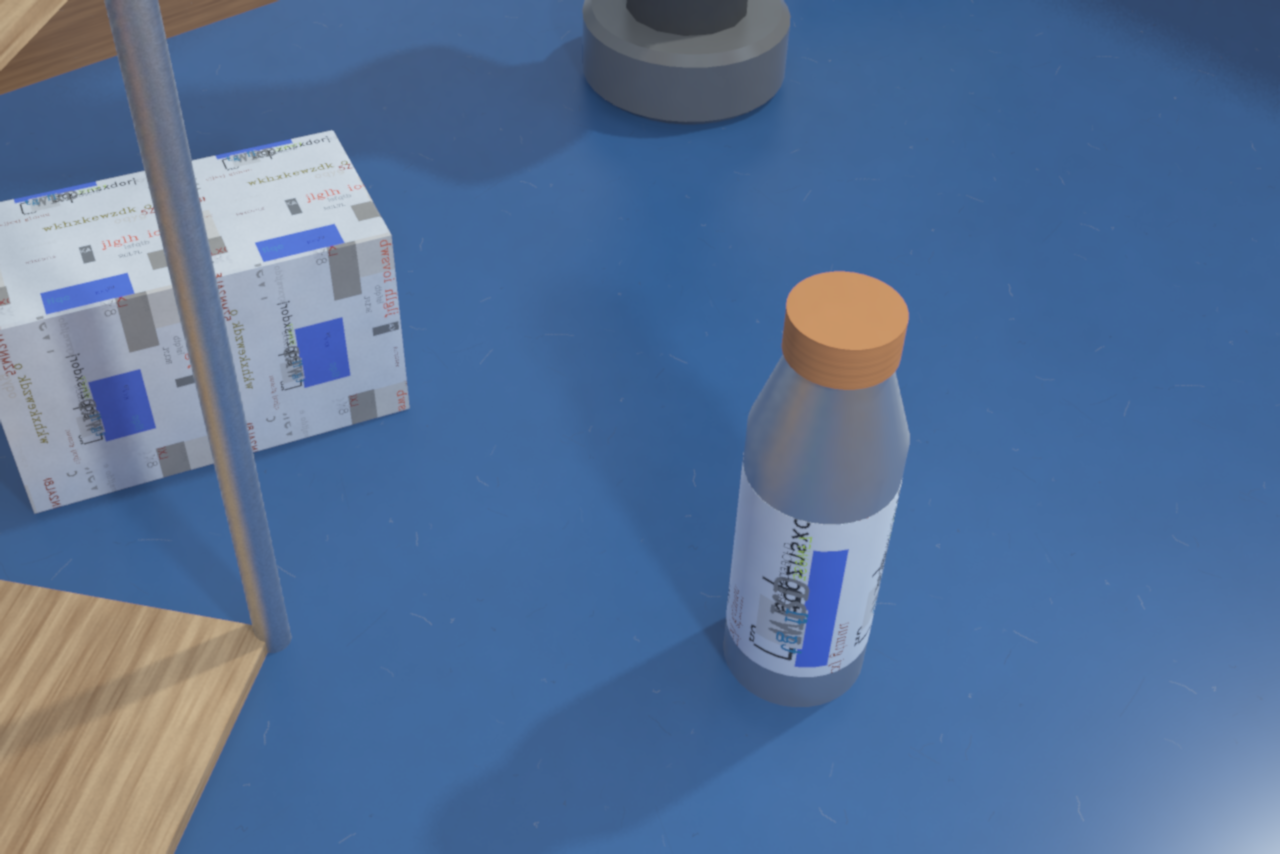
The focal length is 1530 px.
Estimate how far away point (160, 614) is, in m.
0.466
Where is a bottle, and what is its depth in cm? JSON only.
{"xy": [818, 493], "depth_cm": 39.0}
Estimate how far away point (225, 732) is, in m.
0.438
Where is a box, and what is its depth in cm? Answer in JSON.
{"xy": [123, 336], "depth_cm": 46.9}
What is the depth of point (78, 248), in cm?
47.7
